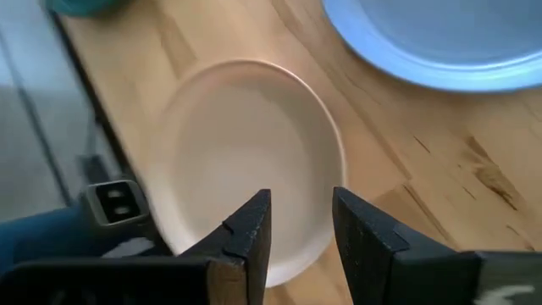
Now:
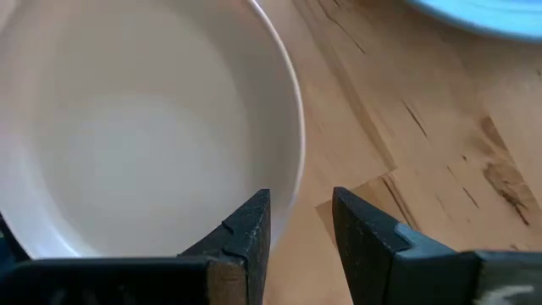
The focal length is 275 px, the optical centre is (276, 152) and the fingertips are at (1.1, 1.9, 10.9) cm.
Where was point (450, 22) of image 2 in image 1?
[427, 88]
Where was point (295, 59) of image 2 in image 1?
[334, 113]
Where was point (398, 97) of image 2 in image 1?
[407, 130]
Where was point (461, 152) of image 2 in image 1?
[456, 162]
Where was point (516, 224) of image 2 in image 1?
[506, 209]
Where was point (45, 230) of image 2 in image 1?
[181, 236]
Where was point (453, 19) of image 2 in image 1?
[430, 86]
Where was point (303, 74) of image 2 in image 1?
[340, 122]
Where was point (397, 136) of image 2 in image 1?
[410, 156]
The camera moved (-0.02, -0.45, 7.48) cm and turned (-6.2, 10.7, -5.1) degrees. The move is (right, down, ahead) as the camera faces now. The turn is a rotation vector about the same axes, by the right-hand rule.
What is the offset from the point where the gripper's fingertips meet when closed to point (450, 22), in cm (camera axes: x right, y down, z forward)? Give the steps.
Same point in image 1: (427, 88)
Lens distortion: small
Corrected for the turn = (427, 88) rotated by (6.2, -10.7, 5.1) degrees = (375, 73)
Shift in x = 375 - 450 = -75 px
Pixels from centre = 375 - 276 = 99 px
Depth = (focal length * move right - pixels from centre * move ahead) / shift = (275 * (-0.02) - 99 * 7.48) / (-75) = (-5.5 - 740.52) / (-75) = -746.02 / (-75) = 9.9 cm
Right of the camera = (x - centre x) * depth / focal length = (450 - 276) * 9.9 / 275 = 6.3 cm
Down from the camera = (y - centre y) * depth / focal length = (22 - 152) * 9.9 / 275 = -4.7 cm
From the fingertips = (right, down, depth) - fingertips = (6.3, -4.7, 9.9) - (1.1, 1.9, 10.9) = (5.2, -6.6, -1.0) cm
If I closed now, would that point be between the fingertips? no
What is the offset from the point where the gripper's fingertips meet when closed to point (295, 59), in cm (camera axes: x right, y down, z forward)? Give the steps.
Same point in image 1: (334, 113)
Lens distortion: small
Corrected for the turn = (334, 113) rotated by (6.2, -10.7, 5.1) degrees = (287, 86)
Shift in y = 86 - 59 = 27 px
Pixels from centre = 86 - 152 = -66 px
Depth = (focal length * move down - pixels from centre * move ahead) / shift = (275 * (-0.45) - (-66) * 7.48) / 27 = (-123.75 - (-493.68)) / 27 = 369.93 / 27 = 13.7 cm
Right of the camera = (x - centre x) * depth / focal length = (295 - 276) * 13.7 / 275 = 0.9 cm
Down from the camera = (y - centre y) * depth / focal length = (59 - 152) * 13.7 / 275 = -4.6 cm
From the fingertips = (right, down, depth) - fingertips = (0.9, -4.6, 13.7) - (1.1, 1.9, 10.9) = (-0.2, -6.5, 2.8) cm
If I closed now, would that point be between the fingertips? no
